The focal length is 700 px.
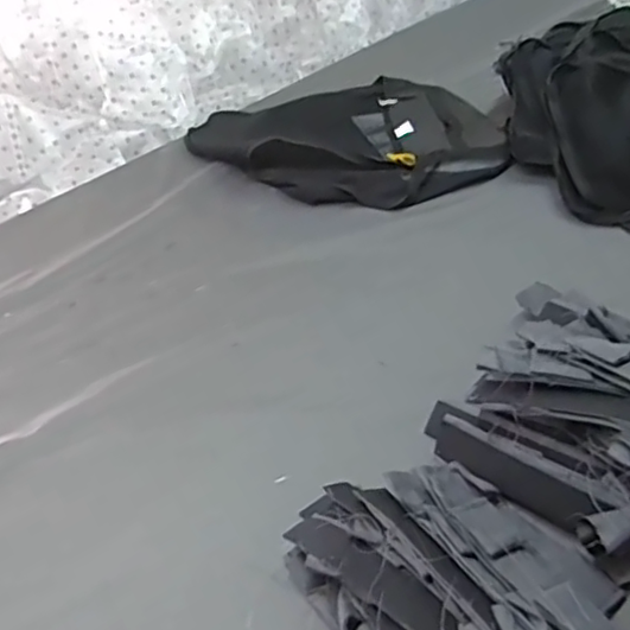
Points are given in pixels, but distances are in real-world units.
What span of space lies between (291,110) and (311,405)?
0.846 meters

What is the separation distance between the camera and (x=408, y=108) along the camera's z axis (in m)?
1.419

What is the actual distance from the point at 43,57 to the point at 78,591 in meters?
1.345

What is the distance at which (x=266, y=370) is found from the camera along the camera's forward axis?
2.685 ft

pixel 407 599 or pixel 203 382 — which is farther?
pixel 203 382

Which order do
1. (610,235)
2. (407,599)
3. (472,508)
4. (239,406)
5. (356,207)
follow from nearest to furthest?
(407,599)
(472,508)
(239,406)
(610,235)
(356,207)

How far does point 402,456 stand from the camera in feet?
2.261

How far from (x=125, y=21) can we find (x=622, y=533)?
52.29 inches

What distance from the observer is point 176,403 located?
2.564 feet

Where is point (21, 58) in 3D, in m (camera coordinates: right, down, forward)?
(-0.673, -0.584, 1.615)

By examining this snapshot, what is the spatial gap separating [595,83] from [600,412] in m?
0.756

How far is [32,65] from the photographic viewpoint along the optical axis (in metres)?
1.618

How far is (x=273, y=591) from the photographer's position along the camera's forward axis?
1.951ft

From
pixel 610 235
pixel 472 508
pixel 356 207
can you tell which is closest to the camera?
pixel 472 508

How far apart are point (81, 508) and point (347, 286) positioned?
0.474 m

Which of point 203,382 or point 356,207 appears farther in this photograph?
point 356,207

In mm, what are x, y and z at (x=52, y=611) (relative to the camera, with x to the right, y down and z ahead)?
(-229, 259, 596)

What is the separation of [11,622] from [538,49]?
1.249m

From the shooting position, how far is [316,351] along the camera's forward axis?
2.807 feet

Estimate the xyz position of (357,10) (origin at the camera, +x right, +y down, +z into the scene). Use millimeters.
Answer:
(107, -777, 1823)

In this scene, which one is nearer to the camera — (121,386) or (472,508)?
(472,508)

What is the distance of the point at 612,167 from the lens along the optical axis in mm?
1032

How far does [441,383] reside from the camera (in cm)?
76.9
